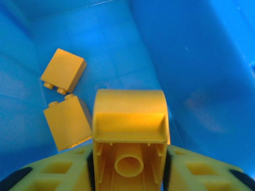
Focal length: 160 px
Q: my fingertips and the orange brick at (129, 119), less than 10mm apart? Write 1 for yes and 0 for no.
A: 0
